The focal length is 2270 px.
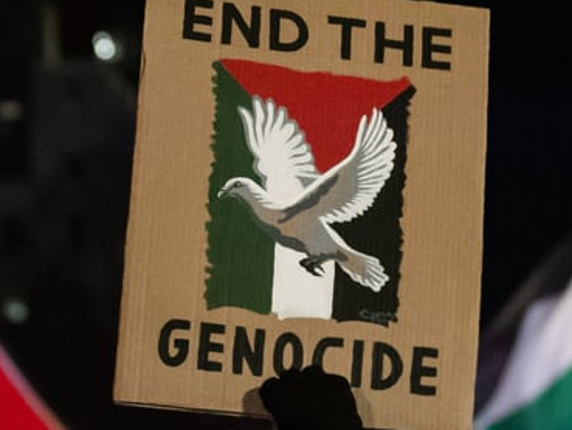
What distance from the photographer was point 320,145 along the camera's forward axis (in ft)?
15.6

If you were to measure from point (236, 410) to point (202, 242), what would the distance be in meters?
0.35

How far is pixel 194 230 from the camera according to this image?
183 inches

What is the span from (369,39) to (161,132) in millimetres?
518

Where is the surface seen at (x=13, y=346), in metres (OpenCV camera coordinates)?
(-7.31, 3.53, 60.74)

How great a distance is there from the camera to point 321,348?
4691 millimetres

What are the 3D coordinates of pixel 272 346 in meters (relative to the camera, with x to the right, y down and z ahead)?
(-0.03, 0.27, 4.67)

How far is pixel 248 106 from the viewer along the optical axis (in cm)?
474

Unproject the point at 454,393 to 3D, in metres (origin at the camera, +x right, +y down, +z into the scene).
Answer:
(0.35, 0.37, 4.71)

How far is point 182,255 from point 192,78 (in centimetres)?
38

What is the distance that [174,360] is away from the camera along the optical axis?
4631mm

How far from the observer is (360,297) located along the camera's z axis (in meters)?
4.70

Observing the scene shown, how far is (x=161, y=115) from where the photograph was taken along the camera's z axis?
466 cm

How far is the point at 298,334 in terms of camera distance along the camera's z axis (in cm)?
468

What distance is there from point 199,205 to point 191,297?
0.19 metres

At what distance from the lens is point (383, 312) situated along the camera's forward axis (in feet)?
15.4

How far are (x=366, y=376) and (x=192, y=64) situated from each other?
2.43 ft

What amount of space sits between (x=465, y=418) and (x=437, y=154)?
0.55m
